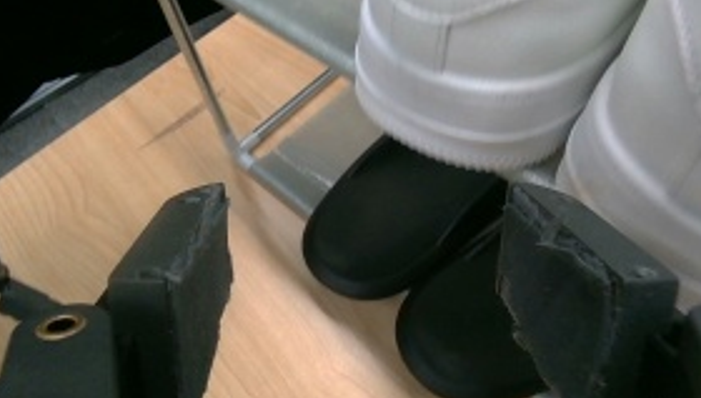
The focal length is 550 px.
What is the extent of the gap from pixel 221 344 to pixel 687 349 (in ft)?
1.108

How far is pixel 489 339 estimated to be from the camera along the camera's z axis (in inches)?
12.46

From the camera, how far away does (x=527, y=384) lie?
305 millimetres

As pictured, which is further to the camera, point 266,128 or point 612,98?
point 266,128

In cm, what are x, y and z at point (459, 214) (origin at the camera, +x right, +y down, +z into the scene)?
(6.9, 1.0, 35.5)

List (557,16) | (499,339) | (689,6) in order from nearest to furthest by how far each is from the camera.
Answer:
(689,6), (557,16), (499,339)

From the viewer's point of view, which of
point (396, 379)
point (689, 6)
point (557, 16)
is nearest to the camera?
point (689, 6)

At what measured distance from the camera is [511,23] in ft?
0.453

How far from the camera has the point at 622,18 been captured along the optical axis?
14.6 centimetres

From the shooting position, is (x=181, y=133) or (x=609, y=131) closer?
(x=609, y=131)

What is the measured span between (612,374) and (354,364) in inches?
11.60

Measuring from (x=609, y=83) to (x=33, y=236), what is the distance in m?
0.435

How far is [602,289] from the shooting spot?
0.236 ft

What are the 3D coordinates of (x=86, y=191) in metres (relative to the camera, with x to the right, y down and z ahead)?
(-0.223, -0.006, 0.446)

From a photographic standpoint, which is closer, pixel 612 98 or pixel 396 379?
pixel 612 98

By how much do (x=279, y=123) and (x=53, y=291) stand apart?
0.220 m

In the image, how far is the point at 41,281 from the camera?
16.00 inches

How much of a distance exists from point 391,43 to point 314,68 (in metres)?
0.344

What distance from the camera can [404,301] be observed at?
340 mm

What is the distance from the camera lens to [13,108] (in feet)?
4.100

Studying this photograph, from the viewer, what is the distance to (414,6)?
144 millimetres

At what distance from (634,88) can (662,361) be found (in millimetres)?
81

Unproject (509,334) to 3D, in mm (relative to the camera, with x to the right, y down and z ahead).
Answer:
(91, 78, 318)
